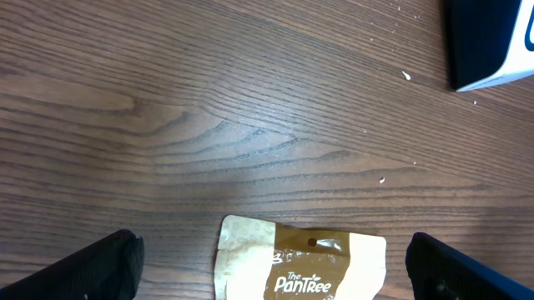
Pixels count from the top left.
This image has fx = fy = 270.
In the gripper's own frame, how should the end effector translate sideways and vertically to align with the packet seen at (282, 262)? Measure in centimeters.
1.2 cm right, then 10.3 cm down.

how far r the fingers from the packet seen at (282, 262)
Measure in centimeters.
~13.3 cm.

